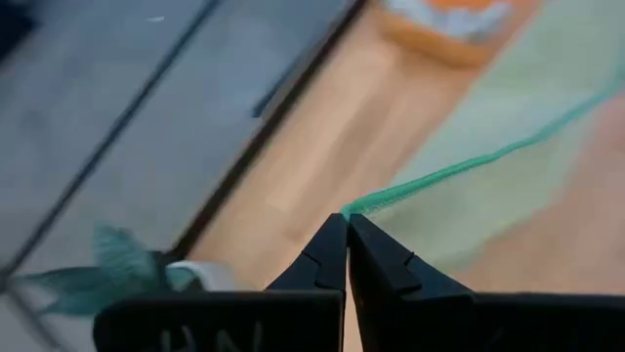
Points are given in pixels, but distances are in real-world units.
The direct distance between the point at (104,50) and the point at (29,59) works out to 22.2 inches.
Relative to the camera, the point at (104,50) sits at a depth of 75.2 inches.
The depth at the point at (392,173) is 18.7 inches.
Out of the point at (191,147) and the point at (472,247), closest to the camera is the point at (472,247).
